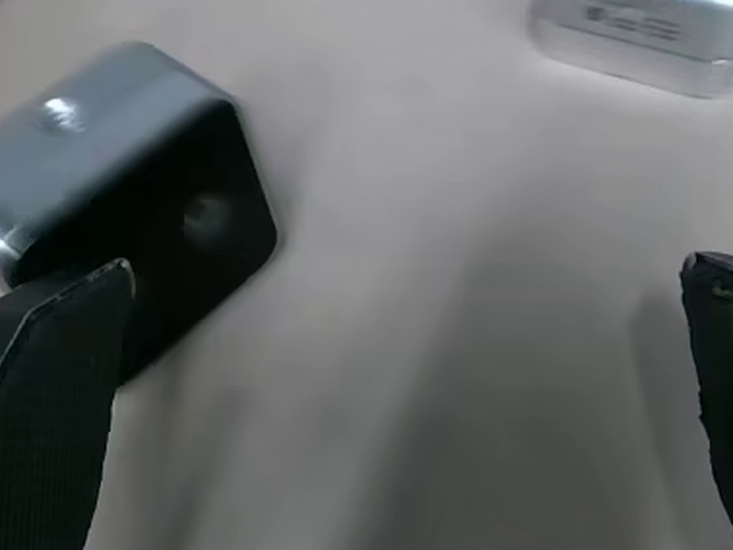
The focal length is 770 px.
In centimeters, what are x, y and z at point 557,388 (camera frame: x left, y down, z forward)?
(-2.8, 1.6, 11.5)

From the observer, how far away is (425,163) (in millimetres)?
144

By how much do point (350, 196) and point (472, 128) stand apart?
29 millimetres

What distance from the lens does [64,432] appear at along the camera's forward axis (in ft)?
0.25

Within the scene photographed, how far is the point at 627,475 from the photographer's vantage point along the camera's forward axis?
107mm

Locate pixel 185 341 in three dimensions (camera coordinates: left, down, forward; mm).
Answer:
(30, 11, 127)

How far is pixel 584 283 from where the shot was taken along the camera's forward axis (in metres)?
0.13

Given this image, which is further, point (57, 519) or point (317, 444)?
point (317, 444)

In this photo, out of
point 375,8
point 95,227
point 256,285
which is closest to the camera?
point 95,227

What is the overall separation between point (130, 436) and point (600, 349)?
2.85 inches

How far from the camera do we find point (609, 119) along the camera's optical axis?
0.15m

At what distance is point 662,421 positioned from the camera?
0.11 meters

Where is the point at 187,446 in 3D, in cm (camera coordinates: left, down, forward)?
(2.7, 2.6, 11.6)

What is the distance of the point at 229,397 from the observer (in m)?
0.12

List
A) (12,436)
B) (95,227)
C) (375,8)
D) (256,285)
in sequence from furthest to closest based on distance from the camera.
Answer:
1. (375,8)
2. (256,285)
3. (95,227)
4. (12,436)

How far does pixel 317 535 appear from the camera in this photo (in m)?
0.11

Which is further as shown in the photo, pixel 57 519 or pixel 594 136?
pixel 594 136

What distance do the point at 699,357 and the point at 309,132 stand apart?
0.09 metres

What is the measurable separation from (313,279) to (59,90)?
5.1 centimetres

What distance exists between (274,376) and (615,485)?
2.03 inches

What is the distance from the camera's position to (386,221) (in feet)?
0.45

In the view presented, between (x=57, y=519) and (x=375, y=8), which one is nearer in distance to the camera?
(x=57, y=519)
